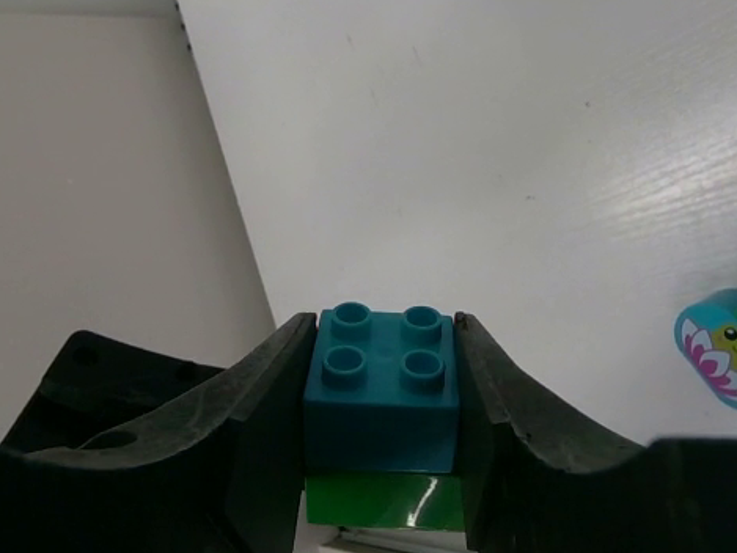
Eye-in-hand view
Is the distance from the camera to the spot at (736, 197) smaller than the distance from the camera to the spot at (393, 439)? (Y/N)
N.
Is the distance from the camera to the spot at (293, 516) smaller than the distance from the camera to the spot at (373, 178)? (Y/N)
Y.
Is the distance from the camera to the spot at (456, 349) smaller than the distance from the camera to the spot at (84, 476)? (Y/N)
N.
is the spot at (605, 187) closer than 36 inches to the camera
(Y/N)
Y.
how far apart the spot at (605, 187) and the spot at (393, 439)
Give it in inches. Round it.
12 inches.
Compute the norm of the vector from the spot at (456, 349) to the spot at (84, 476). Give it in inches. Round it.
4 inches.
